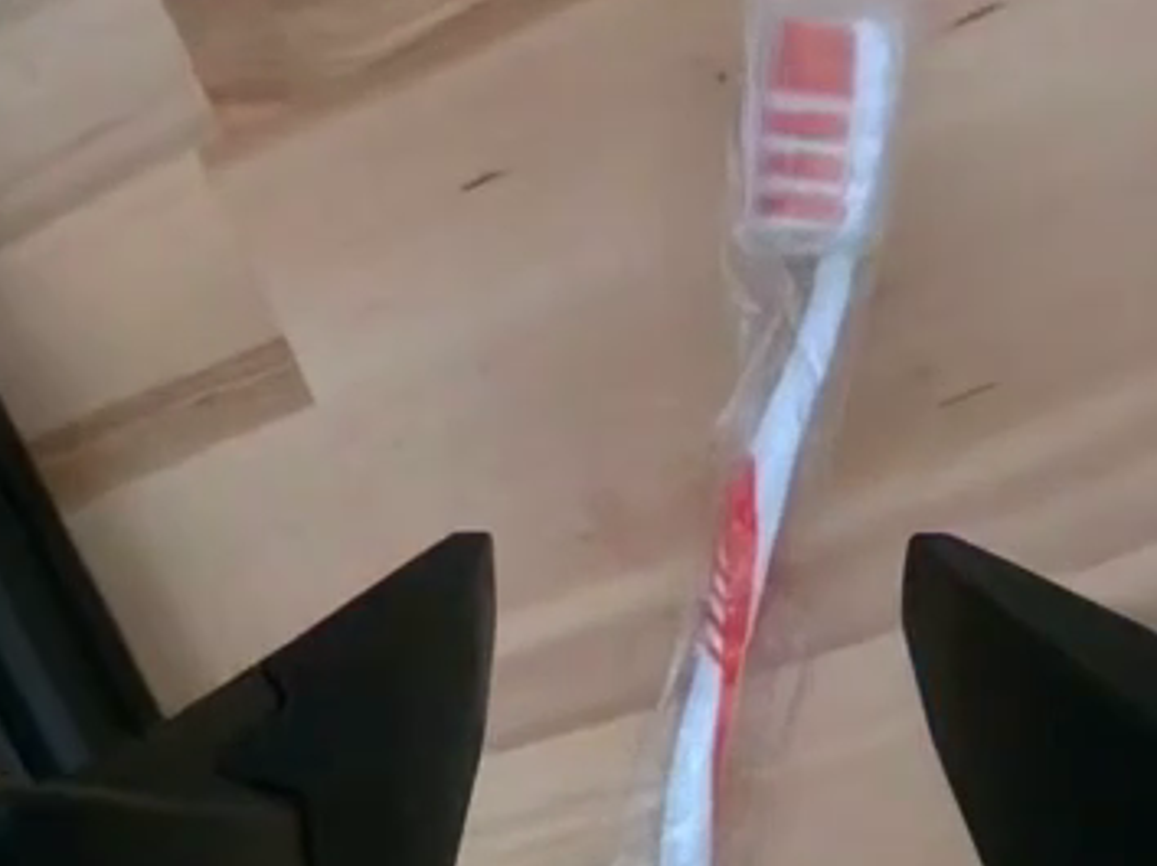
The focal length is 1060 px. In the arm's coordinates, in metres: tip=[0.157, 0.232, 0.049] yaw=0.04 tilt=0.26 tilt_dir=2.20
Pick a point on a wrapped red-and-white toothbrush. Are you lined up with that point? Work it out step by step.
Wrapped red-and-white toothbrush: pixel (759, 462)
Spot straight below the gripper: (732, 472)
Gap right in the image ≈ 0.004 m
Gap up in the image ≈ 0.002 m
Image right, in the arm's axes = (cos(yaw), sin(yaw)) = (cos(0.04), sin(0.04)) = (0.999, 0.040)
Image up, in the arm's axes = (-sin(yaw), cos(yaw)) = (-0.040, 0.999)
Move = gap right × image right + gap up × image up = 0.004 × (0.999, 0.040) + 0.002 × (-0.040, 0.999) = (0.004, 0.002) m
Target = tip + move = (0.157, 0.232) + (0.004, 0.002) = (0.161, 0.234) m
Distance to move = √(0.004² + 0.002²) = 0.004 m
Lined up (within 0.02 m)? 0.004 < 0.02, so yes
